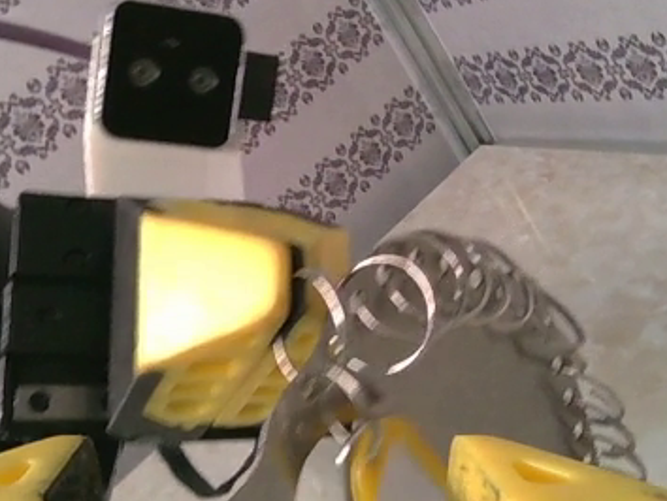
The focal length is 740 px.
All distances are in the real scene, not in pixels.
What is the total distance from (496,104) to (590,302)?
14.39 inches

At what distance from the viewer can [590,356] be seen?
0.557m

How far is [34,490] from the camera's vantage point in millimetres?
75

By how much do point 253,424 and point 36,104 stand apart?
0.623 m

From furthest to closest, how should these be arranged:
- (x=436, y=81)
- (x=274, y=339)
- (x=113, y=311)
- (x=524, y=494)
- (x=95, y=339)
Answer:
1. (x=436, y=81)
2. (x=95, y=339)
3. (x=113, y=311)
4. (x=274, y=339)
5. (x=524, y=494)

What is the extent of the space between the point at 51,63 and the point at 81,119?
2.51 inches

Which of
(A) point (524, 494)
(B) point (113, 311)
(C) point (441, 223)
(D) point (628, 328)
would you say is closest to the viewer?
(A) point (524, 494)

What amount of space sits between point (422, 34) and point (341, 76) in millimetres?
112

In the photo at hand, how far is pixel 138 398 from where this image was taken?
162 millimetres

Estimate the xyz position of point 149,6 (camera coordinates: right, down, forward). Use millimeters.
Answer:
(-54, -71, 208)

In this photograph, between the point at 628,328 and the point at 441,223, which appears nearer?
the point at 628,328

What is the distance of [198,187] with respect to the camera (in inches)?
8.84

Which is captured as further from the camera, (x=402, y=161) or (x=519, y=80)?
(x=402, y=161)

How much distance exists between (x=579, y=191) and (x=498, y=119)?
22.0cm

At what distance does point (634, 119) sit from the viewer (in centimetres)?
74.8

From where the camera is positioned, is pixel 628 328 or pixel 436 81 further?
pixel 436 81

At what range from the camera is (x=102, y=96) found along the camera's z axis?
0.684 feet

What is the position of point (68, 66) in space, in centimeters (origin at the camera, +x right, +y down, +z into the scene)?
(-26.9, -18.6, 72.2)

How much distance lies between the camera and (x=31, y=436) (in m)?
0.196

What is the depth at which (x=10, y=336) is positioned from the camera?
19.2 cm

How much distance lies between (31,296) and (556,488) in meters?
0.156

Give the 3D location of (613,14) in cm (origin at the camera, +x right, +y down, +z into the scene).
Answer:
(25.2, -21.4, 67.5)

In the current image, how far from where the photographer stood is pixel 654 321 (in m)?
0.552
